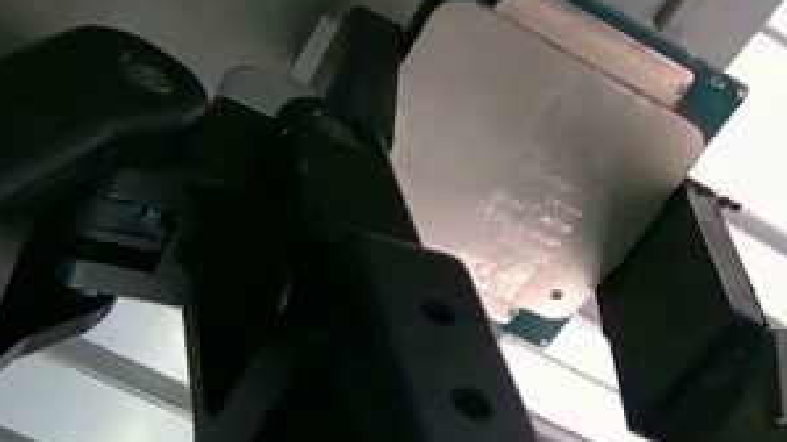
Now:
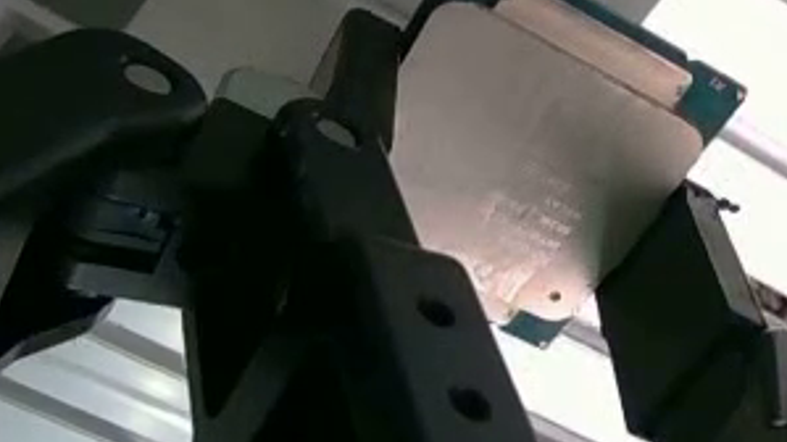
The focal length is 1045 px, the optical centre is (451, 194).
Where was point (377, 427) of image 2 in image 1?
on the gripper
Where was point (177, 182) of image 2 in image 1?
on the gripper
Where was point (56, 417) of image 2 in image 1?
out of view
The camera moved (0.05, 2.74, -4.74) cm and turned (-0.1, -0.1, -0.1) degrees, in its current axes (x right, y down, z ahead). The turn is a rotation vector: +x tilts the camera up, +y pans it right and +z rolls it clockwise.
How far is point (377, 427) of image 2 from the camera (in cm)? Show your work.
Match in image 1: it moves with the camera, so can't triangulate
Estimated depth ≈ 7.5 cm
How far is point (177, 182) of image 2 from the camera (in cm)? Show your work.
Match in image 1: it moves with the camera, so can't triangulate
Estimated depth ≈ 10.3 cm
